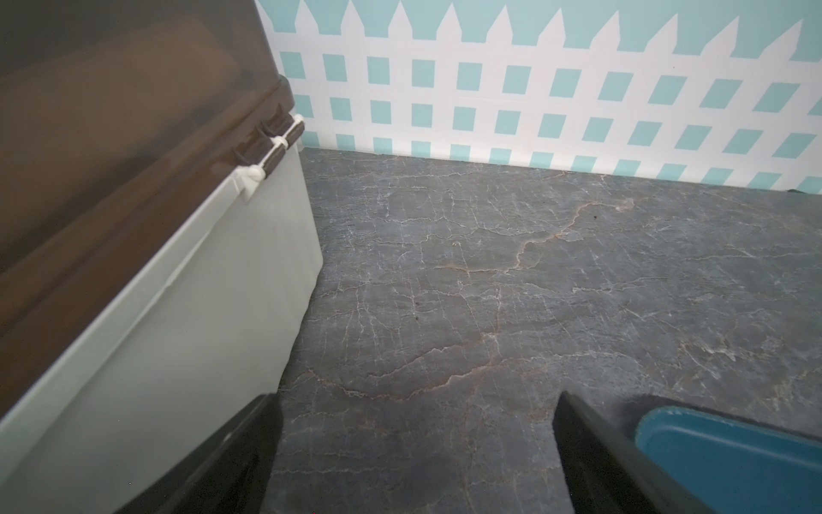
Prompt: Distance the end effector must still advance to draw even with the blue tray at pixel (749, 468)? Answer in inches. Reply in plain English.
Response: The forward distance from the fingertips along the gripper's axis to the blue tray at pixel (749, 468) is 1.1 in.

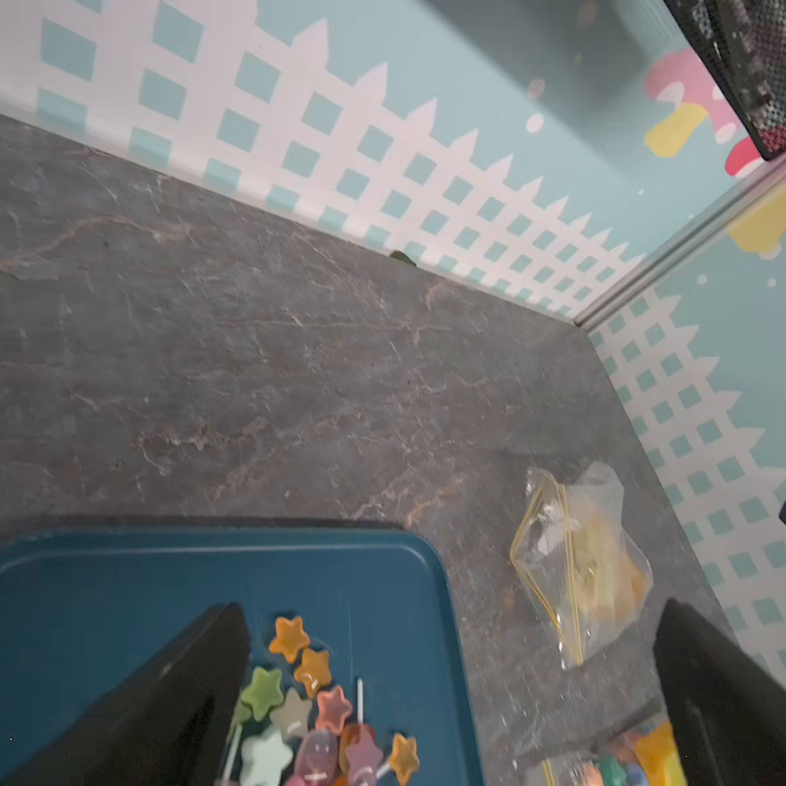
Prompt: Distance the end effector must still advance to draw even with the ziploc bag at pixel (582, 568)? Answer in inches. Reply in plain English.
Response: The forward distance from the fingertips along the gripper's axis to the ziploc bag at pixel (582, 568) is 9.7 in.

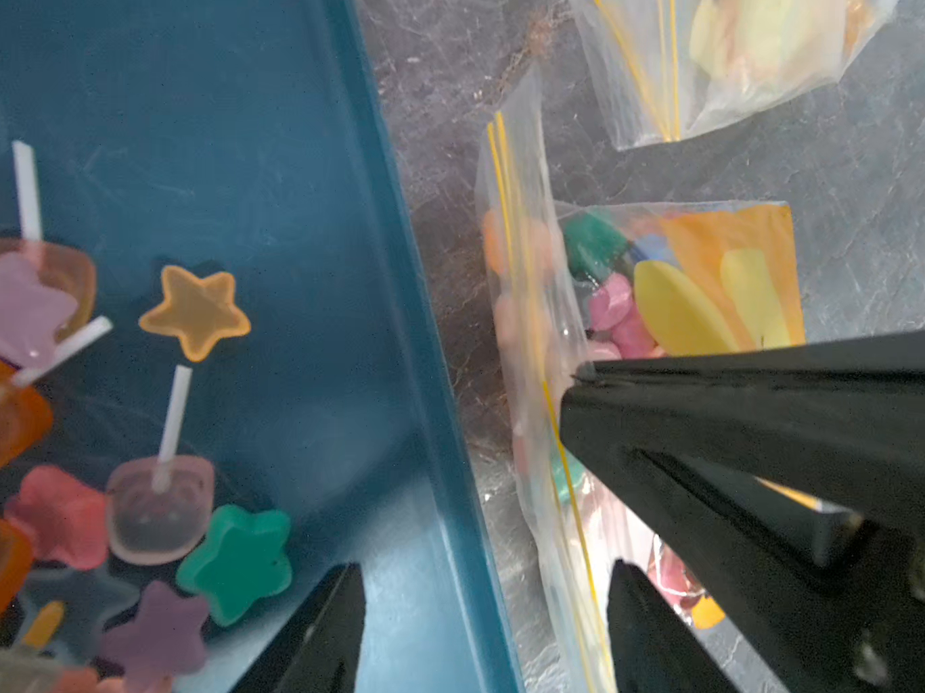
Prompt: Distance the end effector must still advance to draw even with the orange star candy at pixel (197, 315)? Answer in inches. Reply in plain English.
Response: The forward distance from the fingertips along the gripper's axis to the orange star candy at pixel (197, 315) is 2.1 in.

